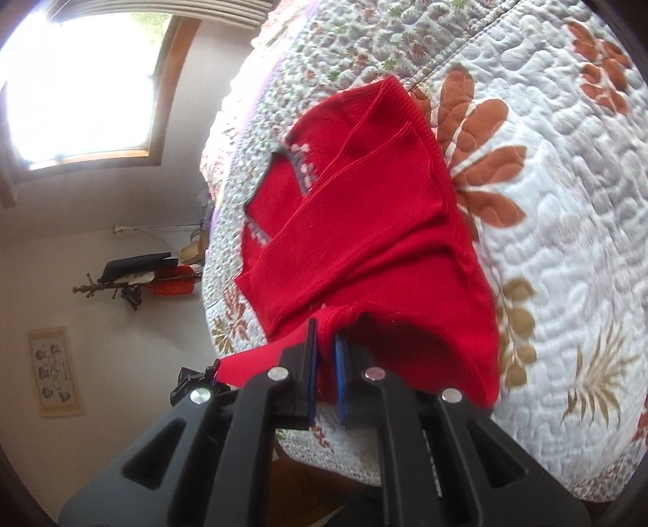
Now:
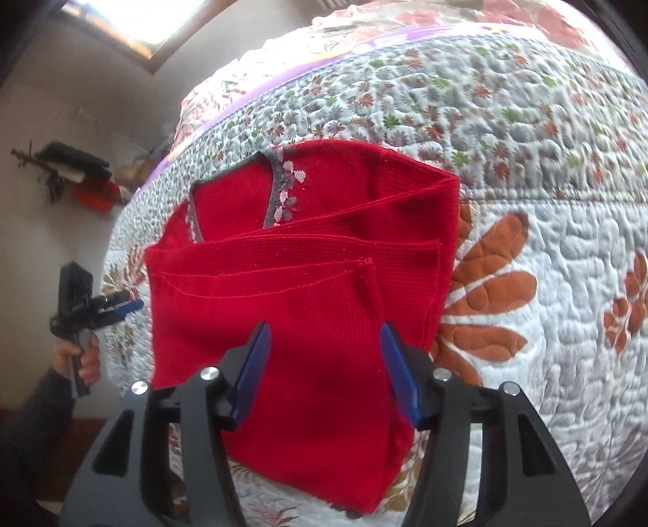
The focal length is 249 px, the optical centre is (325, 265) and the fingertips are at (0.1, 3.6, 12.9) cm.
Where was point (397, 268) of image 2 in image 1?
[396, 158]
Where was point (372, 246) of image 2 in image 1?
[372, 156]
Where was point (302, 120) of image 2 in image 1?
[285, 115]
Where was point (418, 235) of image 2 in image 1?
[395, 128]
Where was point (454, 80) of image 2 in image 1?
[348, 21]
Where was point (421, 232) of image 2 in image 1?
[396, 125]
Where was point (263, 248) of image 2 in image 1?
[310, 209]
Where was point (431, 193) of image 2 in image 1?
[381, 96]
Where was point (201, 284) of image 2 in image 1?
[284, 270]
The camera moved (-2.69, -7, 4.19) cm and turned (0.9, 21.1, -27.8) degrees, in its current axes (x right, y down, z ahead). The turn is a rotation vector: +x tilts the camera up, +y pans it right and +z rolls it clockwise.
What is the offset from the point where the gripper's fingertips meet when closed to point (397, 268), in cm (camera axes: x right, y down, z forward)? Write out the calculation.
In image 1: (396, 158)
Lens distortion: small
With the camera's turn undone = (396, 158) rotated by (-0.9, -21.1, 27.8) degrees = (343, 190)
Disparity in y = 190 - 268 = -78 px
Pixels from centre = 190 - 265 = -75 px
Depth = (focal length * move down - pixels from centre * move ahead) / disparity = (249 * (-7) - (-75) * 4.19) / (-78) = (-1743 - (-314.25)) / (-78) = -1428.75 / (-78) = 18.3 cm
Right of the camera = (x - centre x) * depth / focal length = (397 - 325) * 18.3 / 249 = 5.3 cm
Down from the camera = (y - centre y) * depth / focal length = (268 - 265) * 18.3 / 249 = 0.2 cm
Offset = (right, down, depth) - fingertips = (5.3, 0.2, 18.3) - (0.1, 3.6, 12.9) = (5.2, -3.4, 5.4) cm
Would the fingertips close on that exact spot? no
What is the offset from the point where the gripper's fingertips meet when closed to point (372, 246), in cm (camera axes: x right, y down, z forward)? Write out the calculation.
In image 1: (372, 156)
Lens distortion: too large to triangulate
Depth by eye: about 17.9 cm
Right of the camera = (x - centre x) * depth / focal length = (372 - 325) * 17.9 / 249 = 3.4 cm
Down from the camera = (y - centre y) * depth / focal length = (246 - 265) * 17.9 / 249 = -1.4 cm
Offset = (right, down, depth) - fingertips = (3.4, -1.4, 17.9) - (0.1, 3.6, 12.9) = (3.3, -5.0, 5.0) cm
Would the fingertips close on that exact spot? no
